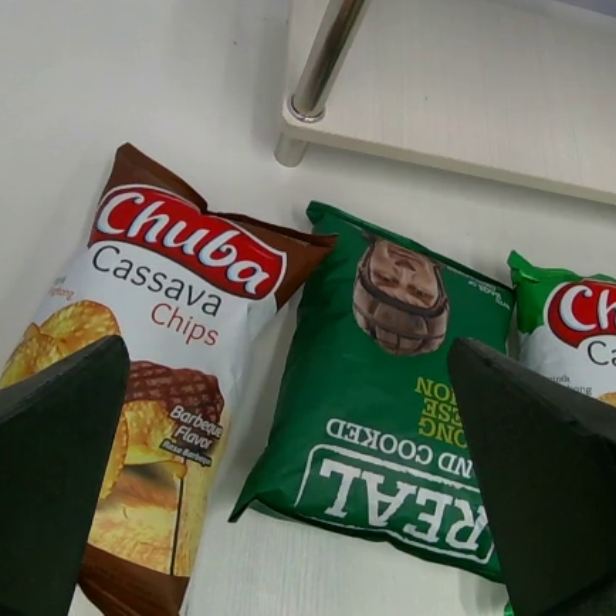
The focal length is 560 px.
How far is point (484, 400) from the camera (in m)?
0.12
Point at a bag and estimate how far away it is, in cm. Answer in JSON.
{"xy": [364, 459], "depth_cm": 33.8}
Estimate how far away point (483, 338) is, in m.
0.40
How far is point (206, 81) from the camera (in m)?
0.50
